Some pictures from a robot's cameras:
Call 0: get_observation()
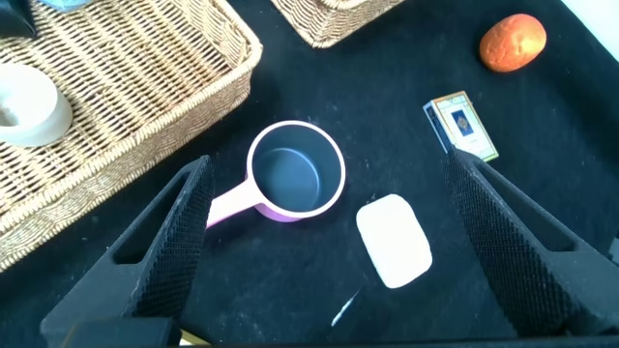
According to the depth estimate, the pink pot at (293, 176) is 31.7 centimetres from the camera.
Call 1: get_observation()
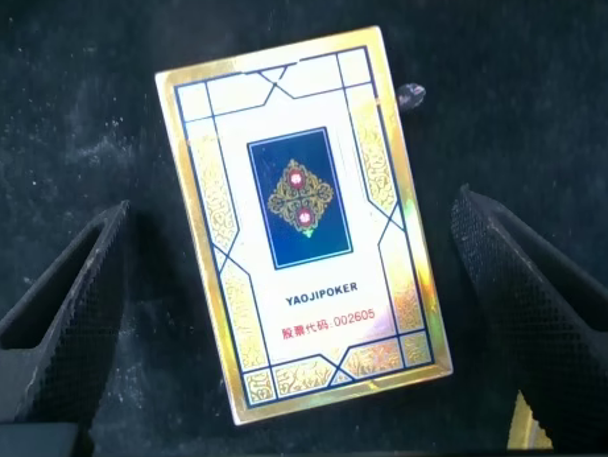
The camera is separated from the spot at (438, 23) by 13.1 centimetres.
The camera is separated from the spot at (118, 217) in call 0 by 26.6 centimetres.
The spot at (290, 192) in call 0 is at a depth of 31.2 centimetres.
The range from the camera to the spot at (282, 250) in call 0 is 29.7 centimetres.
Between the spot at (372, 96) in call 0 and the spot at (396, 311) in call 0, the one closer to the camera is the spot at (396, 311) in call 0.
